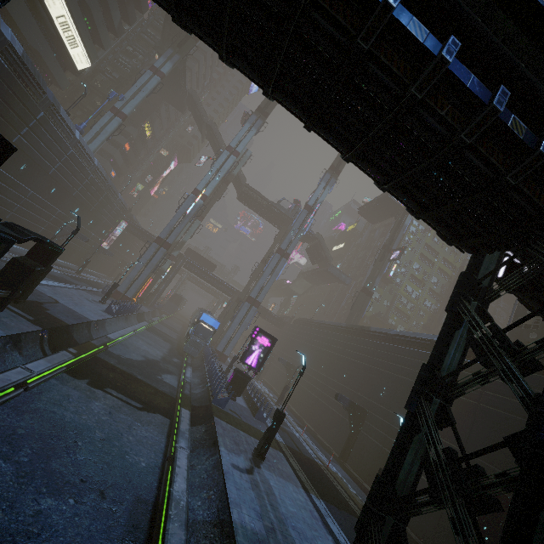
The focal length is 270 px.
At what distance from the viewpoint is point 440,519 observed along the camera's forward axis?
54.3ft

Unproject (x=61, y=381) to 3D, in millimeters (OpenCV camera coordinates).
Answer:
(-9517, 4941, 12305)

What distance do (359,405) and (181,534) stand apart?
21.9 m

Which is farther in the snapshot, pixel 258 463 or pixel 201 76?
pixel 201 76

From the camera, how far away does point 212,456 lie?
12125 millimetres

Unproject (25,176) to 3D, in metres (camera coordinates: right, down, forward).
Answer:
(-23.99, -9.29, 26.42)

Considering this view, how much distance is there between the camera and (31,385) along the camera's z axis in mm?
10422

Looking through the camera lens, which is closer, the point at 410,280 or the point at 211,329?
the point at 211,329

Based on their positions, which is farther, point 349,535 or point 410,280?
point 410,280

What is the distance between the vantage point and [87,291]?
2955 centimetres

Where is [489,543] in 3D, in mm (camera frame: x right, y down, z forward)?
(10966, 13713, 13734)

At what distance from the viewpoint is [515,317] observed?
29344 mm

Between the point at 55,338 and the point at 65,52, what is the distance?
134 feet

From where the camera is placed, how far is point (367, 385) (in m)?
28.3

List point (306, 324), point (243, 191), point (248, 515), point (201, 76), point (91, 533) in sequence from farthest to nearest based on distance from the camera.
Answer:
point (201, 76), point (243, 191), point (306, 324), point (248, 515), point (91, 533)

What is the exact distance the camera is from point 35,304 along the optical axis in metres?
16.1

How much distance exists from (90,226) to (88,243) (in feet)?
13.1

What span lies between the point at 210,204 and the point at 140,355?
34759mm

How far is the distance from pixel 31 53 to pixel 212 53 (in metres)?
44.5

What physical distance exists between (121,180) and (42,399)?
7431 cm

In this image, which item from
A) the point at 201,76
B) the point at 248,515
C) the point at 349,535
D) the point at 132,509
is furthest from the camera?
the point at 201,76

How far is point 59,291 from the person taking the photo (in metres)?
22.6

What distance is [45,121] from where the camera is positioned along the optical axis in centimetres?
2453
